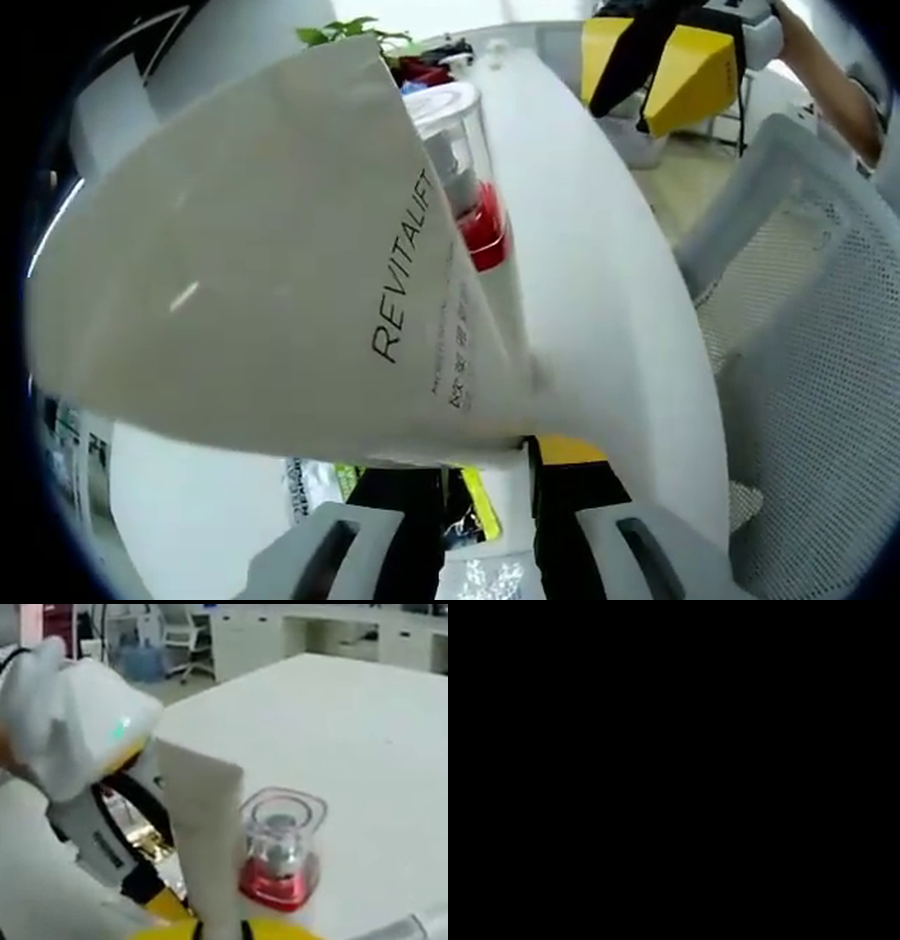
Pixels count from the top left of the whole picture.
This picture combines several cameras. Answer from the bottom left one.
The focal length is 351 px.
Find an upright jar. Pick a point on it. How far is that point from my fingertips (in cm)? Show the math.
Where the fingertips would meet: pixel (255, 908), depth ≈ 12.8 cm
Upright jar: pixel (280, 850), depth ≈ 16.0 cm
Forward = object depth − fingertip depth = 16.0 − 12.8 = 3.2 cm
Right of the fingertips ≈ 1.4 cm
Down from the fingertips ≈ -1.5 cm
Distance = √(forward² + right² + down²) = √(3.2² + 1.4² + (-1.5)²) = 3.8 cm
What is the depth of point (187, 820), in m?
0.190
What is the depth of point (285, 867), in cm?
16.5
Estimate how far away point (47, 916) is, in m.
0.298
